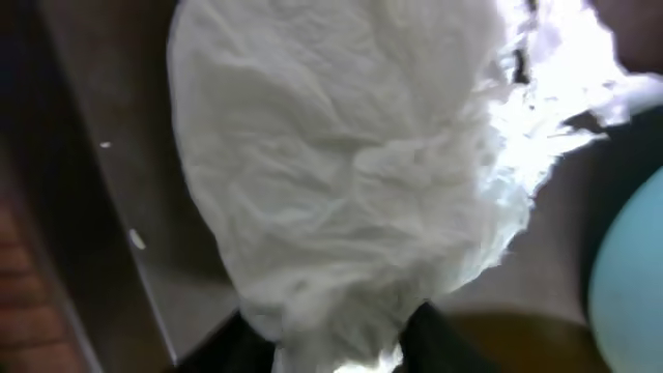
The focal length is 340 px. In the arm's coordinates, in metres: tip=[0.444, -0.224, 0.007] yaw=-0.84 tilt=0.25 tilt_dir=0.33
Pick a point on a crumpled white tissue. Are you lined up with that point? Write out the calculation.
Crumpled white tissue: at (342, 177)
Going straight down, the gripper lands at: (330, 306)
Error right in the picture ≈ 0.002 m
Error up in the picture ≈ 0.037 m
Picture right, in the arm's axes = (cos(yaw), sin(yaw)) = (cos(-0.84), sin(-0.84)) = (0.667, -0.745)
Picture up, in the arm's axes = (-sin(yaw), cos(yaw)) = (0.745, 0.667)
Move = error right × picture right + error up × picture up = 0.002 × (0.667, -0.745) + 0.037 × (0.745, 0.667) = (0.029, 0.023) m
Target = tip + move = (0.444, -0.224) + (0.029, 0.023) = (0.473, -0.201) m
Distance to move = √(0.029² + 0.023²) = 0.037 m
Lined up (within 0.02 m)? 0.037 ≥ 0.02, so no
